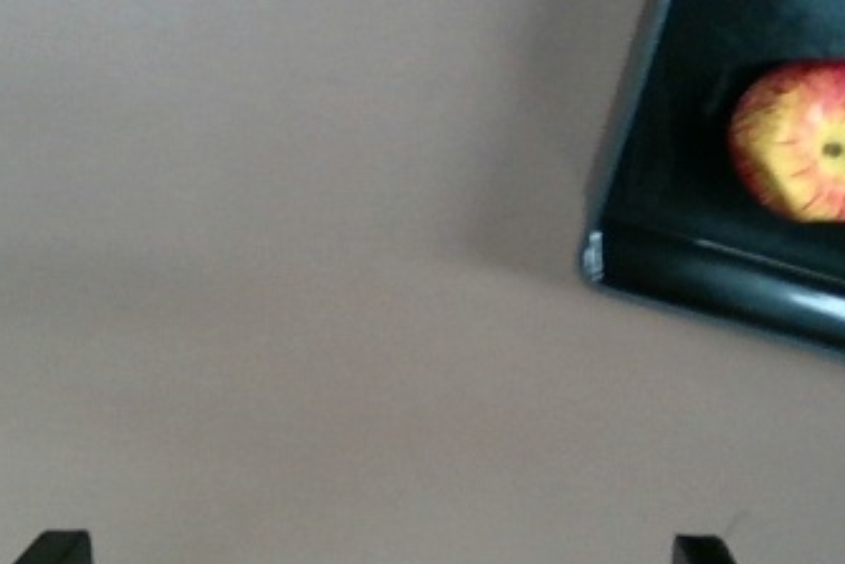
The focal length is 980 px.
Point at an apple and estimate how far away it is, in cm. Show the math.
Location: (826, 135)
Opposite edges: (826, 59), (826, 221)
Span in the image = 221 − 59 = 162 px
Real span ≈ 6.6 cm
Distance = focal length × real span ÷ span in the image = 980 × 6.6 ÷ 162 = 39.9 cm
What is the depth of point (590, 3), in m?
0.453
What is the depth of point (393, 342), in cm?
49.6
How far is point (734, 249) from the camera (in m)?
0.475
